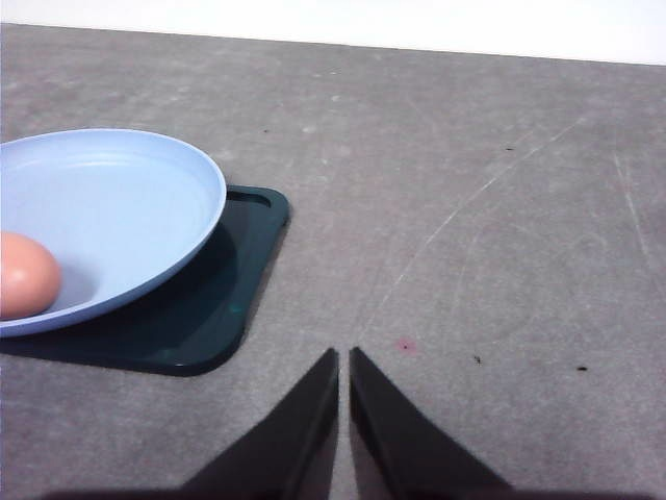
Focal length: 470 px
Along the camera's optical axis, how much farther is the spot at (x=516, y=156) than the spot at (x=630, y=266)? Tell me briefly. Answer: Around 4.5 in, I think.
how far is the spot at (x=59, y=145) from the spot at (x=520, y=168) in real life
Tell me briefly. Answer: roughly 14.5 in
Depth estimate for the spot at (x=520, y=168), please. Tell me briefly. Answer: Roughly 16.1 in from the viewpoint.
Quick one: depth of the spot at (x=99, y=336)? Tell me briefly. Answer: 9.5 in.
